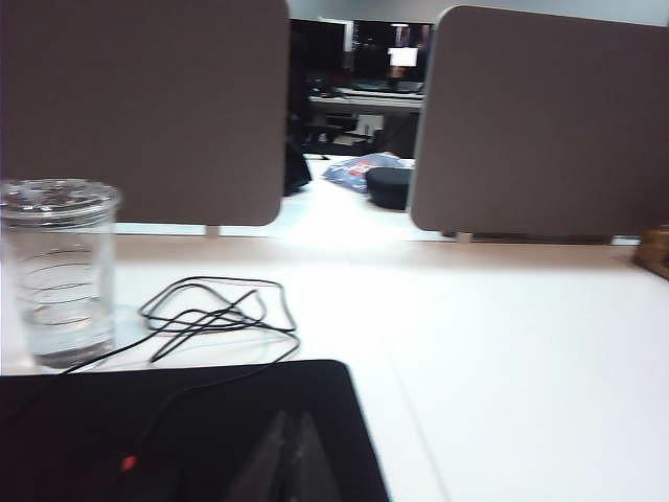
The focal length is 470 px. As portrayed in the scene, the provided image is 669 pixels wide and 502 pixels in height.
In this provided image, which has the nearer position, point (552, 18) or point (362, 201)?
point (552, 18)

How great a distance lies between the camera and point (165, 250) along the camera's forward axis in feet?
2.174

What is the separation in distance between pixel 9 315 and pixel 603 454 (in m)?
0.548

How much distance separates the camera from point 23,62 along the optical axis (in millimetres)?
588

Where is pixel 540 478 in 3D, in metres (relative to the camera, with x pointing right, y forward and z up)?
(0.140, 0.335, -0.160)

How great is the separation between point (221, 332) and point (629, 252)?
70.4 cm

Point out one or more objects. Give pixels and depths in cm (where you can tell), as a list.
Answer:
- tangled black cable (213,313)
- taller lined cup (58,273): 36.2 cm

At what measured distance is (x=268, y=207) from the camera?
0.710 meters

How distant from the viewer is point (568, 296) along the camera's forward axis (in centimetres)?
62.7

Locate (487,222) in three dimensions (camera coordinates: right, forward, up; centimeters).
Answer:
(23.8, 77.1, 4.4)

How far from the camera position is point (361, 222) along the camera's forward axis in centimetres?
85.5

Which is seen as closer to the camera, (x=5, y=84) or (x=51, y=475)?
(x=51, y=475)

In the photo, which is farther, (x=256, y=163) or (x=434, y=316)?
(x=256, y=163)

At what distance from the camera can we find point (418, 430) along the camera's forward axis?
14.59 inches

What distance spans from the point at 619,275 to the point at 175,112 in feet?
2.220

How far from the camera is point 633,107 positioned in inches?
28.10

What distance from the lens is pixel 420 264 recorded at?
690 millimetres

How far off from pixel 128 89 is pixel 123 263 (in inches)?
8.83
